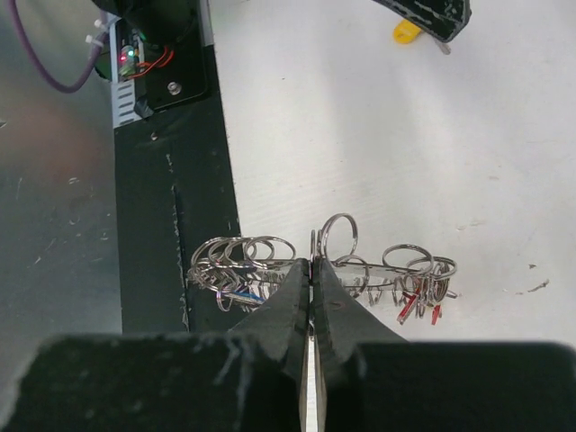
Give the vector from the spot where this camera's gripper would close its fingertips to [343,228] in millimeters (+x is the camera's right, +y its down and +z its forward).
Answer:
(39, -8, 190)

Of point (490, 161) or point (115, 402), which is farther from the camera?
point (490, 161)

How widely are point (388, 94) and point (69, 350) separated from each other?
369 mm

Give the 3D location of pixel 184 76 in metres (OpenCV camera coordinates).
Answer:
(-0.109, -0.148, 0.423)

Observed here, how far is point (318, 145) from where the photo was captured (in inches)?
14.41

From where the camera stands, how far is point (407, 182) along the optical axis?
1.096 ft

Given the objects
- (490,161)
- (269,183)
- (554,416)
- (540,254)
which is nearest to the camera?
(554,416)

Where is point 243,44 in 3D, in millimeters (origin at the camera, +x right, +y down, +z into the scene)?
(-47, -183, 420)

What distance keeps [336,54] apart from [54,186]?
0.332m

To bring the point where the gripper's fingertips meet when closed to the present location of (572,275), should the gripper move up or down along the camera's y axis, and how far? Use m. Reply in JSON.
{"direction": "down", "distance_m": 0.027}

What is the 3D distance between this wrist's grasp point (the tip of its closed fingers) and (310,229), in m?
0.198

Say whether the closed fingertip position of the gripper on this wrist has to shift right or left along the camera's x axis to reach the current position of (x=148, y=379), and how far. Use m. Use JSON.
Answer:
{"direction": "left", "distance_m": 0.021}

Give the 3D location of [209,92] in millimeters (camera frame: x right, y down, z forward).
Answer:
(-82, -130, 415)

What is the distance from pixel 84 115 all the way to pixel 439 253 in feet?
1.341

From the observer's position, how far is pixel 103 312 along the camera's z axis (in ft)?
1.254

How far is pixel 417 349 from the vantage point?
0.032 meters

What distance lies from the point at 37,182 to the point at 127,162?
0.112m

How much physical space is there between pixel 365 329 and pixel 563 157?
31.8cm

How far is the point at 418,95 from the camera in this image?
1.155 feet

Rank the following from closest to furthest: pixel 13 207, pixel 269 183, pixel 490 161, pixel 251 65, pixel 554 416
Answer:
pixel 554 416
pixel 490 161
pixel 269 183
pixel 251 65
pixel 13 207

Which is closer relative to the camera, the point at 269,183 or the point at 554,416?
the point at 554,416

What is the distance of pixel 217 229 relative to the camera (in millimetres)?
372

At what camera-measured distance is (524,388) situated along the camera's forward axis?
2.9 centimetres

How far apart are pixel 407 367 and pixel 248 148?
1.199 ft

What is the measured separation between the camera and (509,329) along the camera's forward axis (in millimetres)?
283

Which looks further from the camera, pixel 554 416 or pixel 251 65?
pixel 251 65

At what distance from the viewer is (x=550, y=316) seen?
0.278 metres
